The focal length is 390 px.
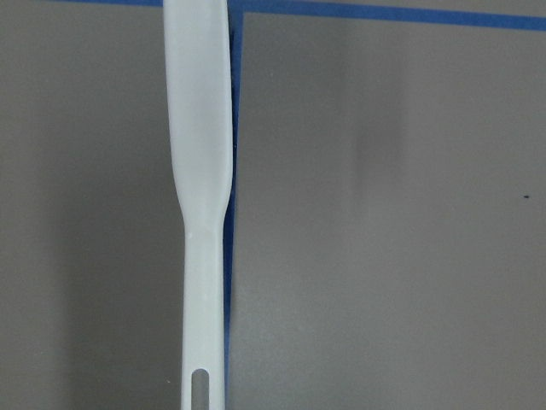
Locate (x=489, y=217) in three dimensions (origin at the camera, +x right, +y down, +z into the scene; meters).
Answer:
(0.167, 0.011, 0.307)

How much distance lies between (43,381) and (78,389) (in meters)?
0.03

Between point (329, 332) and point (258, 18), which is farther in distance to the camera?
point (329, 332)

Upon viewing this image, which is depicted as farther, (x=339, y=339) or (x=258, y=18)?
(x=339, y=339)

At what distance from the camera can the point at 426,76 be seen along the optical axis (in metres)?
0.30

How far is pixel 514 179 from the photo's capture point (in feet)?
1.00

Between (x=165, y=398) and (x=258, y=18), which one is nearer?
(x=258, y=18)

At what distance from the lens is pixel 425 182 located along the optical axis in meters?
0.30

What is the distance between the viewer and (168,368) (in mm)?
309

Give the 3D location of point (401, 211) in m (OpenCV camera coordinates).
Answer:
(0.098, 0.006, 0.304)

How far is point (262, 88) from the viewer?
0.29m

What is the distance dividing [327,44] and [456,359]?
266mm

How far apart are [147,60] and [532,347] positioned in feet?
1.23

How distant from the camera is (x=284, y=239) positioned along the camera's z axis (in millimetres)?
303

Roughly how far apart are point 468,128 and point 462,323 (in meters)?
0.15

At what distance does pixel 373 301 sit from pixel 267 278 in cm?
8.5

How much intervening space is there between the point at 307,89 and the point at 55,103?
18.5cm

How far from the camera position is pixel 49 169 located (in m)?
0.29

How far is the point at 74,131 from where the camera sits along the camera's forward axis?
0.29m

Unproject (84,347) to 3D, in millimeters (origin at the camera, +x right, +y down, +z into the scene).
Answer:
(-147, 111, 305)

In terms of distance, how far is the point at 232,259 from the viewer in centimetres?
30.3
